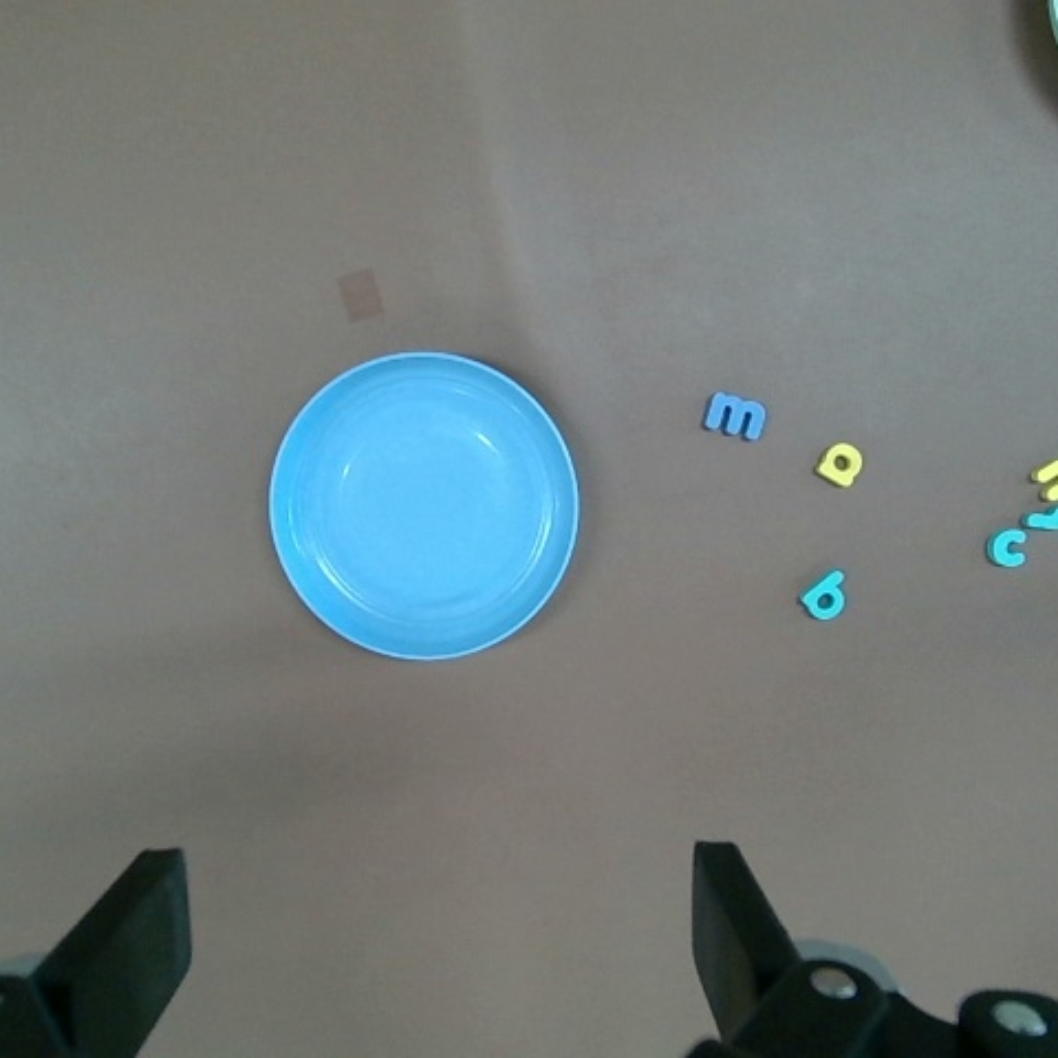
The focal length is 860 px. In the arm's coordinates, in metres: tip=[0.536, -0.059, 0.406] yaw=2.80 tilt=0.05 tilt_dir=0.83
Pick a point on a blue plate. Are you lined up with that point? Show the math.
Blue plate: pixel (422, 505)
Going straight down, the gripper lands at: (496, 548)
Gap right in the image: about -0.049 m
Gap up in the image: about 0.029 m
Image right, in the arm's axes = (cos(yaw), sin(yaw)) = (cos(2.80), sin(2.80)) = (-0.942, 0.335)
Image up, in the arm's axes = (-sin(yaw), cos(yaw)) = (-0.335, -0.942)
Move = gap right * image right + gap up * image up = -0.049 * (-0.942, 0.335) + 0.029 * (-0.335, -0.942) = (0.036, -0.044) m
Goal = tip + move = (0.536, -0.059) + (0.036, -0.044) = (0.572, -0.103) m
Length of the move = sqrt(0.036^2 + (-0.044)^2) = 0.057 m
Lined up (within 0.02 m)? 0.057 >= 0.02, so no
